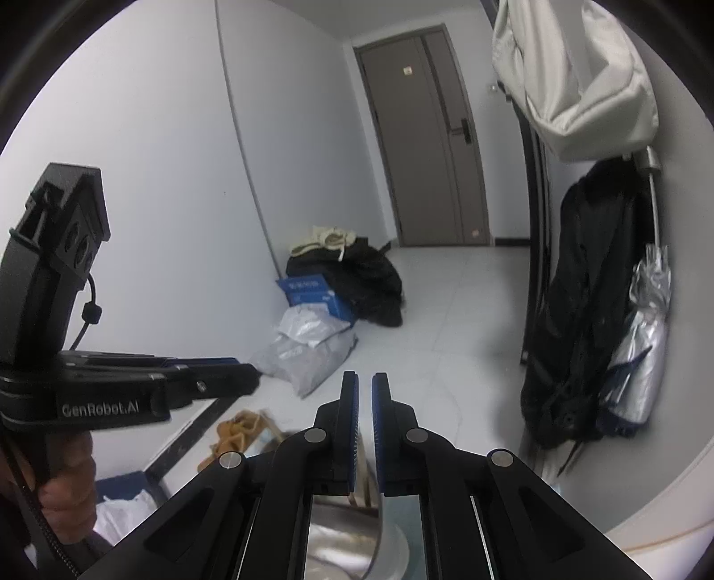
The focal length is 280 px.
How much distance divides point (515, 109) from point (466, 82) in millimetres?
1599

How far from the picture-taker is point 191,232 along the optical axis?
2.966ft

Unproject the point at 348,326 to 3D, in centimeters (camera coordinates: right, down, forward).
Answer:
(-7.4, 8.0, 129.4)

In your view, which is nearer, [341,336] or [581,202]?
[581,202]

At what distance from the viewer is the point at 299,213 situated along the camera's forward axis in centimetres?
146.1

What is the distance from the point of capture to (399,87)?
68.26 inches

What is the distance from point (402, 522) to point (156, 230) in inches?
43.45

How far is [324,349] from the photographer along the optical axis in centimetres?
114.8

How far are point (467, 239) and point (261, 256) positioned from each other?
1753mm

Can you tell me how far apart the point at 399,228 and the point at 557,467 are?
2301 mm

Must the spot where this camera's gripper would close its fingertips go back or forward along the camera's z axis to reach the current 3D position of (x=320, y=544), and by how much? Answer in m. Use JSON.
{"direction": "forward", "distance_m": 0.086}

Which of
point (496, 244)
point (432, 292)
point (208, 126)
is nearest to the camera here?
point (208, 126)

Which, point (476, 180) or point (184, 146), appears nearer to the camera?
point (184, 146)

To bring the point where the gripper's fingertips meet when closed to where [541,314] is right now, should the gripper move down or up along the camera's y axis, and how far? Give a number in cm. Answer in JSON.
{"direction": "up", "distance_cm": 2.9}

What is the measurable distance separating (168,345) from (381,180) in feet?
6.874

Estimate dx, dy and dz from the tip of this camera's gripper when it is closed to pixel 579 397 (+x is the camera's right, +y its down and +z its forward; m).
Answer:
(0.286, 0.081, 0.141)

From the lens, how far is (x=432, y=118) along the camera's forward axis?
1.790m

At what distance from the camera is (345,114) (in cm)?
177.3

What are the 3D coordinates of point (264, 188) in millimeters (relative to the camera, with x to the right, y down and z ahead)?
(-498, -604, 1214)

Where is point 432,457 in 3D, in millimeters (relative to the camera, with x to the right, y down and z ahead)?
(19, 42, 68)

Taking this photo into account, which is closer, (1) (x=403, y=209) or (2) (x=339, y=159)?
(2) (x=339, y=159)

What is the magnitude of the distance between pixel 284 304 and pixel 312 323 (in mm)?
255

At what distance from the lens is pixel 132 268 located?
27.70 inches

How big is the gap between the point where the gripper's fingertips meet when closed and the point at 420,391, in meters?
0.910

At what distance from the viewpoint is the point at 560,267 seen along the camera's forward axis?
0.858 ft

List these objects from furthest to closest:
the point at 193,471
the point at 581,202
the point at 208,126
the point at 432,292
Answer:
the point at 432,292
the point at 208,126
the point at 193,471
the point at 581,202

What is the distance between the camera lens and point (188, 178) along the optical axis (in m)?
0.849
